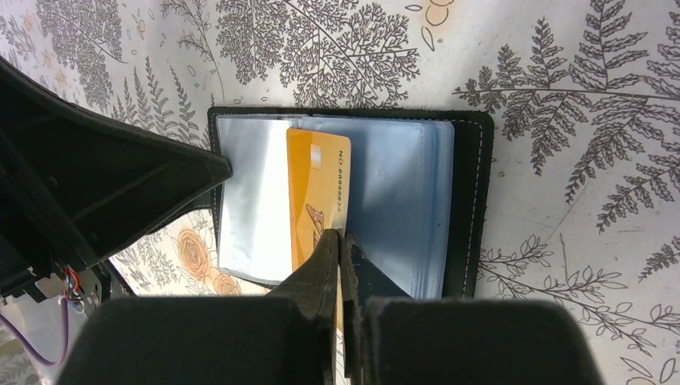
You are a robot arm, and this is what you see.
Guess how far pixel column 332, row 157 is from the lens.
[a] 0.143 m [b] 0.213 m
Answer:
[a]
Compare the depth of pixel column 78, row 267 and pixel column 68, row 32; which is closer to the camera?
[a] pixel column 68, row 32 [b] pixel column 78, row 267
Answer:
[b]
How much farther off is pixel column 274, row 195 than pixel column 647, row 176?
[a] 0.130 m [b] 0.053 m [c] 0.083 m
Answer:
[c]
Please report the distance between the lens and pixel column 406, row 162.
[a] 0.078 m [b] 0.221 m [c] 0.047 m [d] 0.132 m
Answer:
[d]
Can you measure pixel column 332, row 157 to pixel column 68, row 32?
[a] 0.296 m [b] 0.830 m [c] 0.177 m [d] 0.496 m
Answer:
[a]
